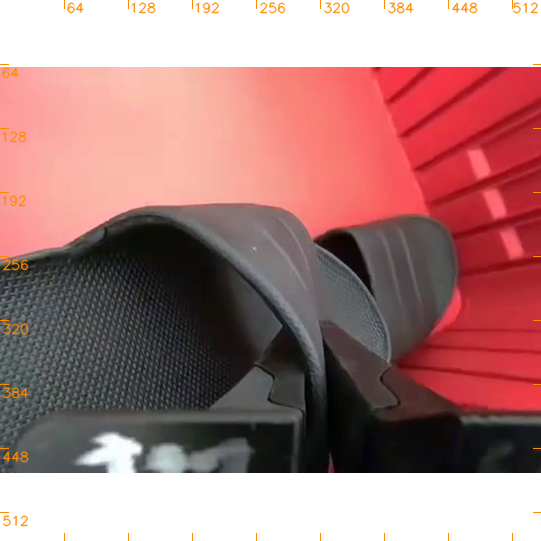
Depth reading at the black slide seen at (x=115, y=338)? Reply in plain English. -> That's 12.6 centimetres.
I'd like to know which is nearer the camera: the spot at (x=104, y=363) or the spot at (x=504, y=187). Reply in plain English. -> That would be the spot at (x=104, y=363).
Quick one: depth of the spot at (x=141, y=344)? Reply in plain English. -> Roughly 12.9 centimetres from the viewpoint.
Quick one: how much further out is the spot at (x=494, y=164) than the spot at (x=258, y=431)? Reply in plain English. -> The spot at (x=494, y=164) sits 21.7 centimetres further back.
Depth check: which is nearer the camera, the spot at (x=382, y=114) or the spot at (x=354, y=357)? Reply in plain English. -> The spot at (x=354, y=357) sits closer.
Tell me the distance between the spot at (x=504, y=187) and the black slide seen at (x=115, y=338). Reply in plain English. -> roughly 26.3 centimetres
